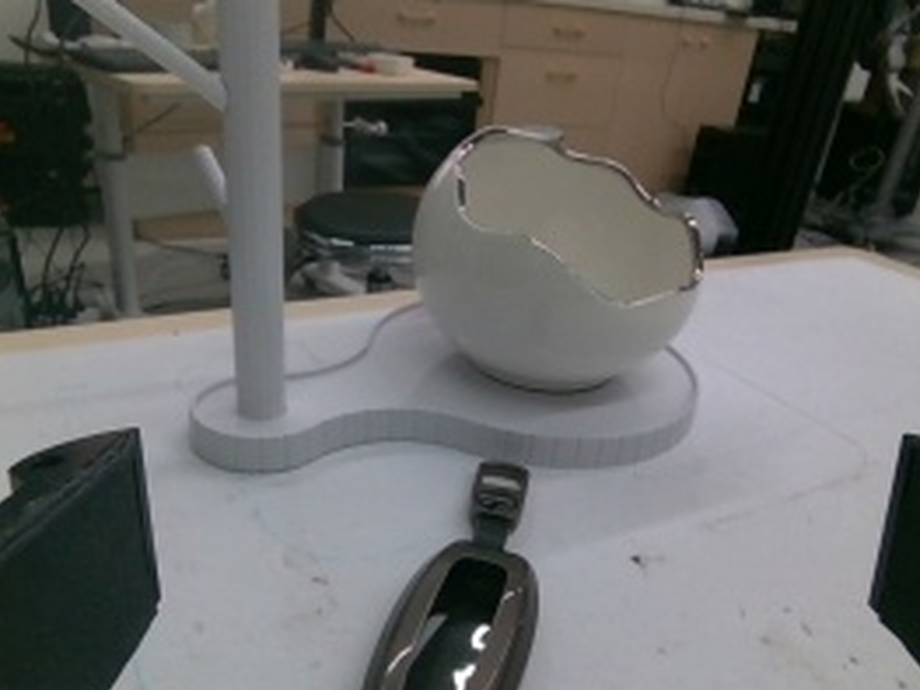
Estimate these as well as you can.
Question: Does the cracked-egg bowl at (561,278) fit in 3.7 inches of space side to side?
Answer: no

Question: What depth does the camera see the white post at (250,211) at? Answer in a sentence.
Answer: From the viewpoint of this photo, the white post at (250,211) is 27.2 centimeters away.

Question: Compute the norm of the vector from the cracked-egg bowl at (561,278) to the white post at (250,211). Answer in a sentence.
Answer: The cracked-egg bowl at (561,278) and the white post at (250,211) sit about 12.2 centimeters from each other.

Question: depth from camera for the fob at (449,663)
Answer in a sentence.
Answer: The fob at (449,663) sits 20.4 centimeters from the camera.

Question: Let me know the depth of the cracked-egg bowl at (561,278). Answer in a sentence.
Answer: The z-distance from the camera to the cracked-egg bowl at (561,278) is 30.1 centimeters.

